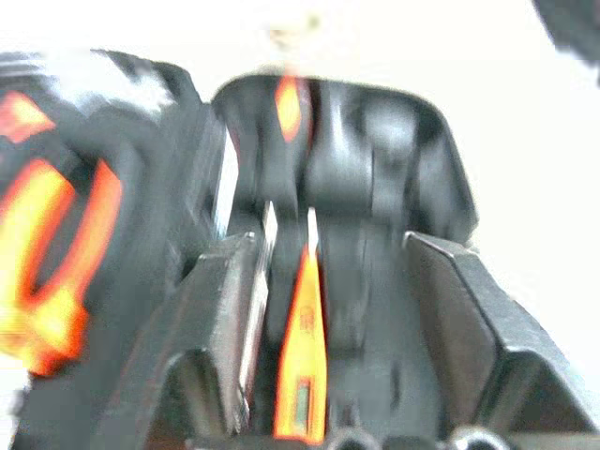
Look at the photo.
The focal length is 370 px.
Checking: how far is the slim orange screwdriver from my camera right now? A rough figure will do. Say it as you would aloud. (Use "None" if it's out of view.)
Fourteen centimetres.
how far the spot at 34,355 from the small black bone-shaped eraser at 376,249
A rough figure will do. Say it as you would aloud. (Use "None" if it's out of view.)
None
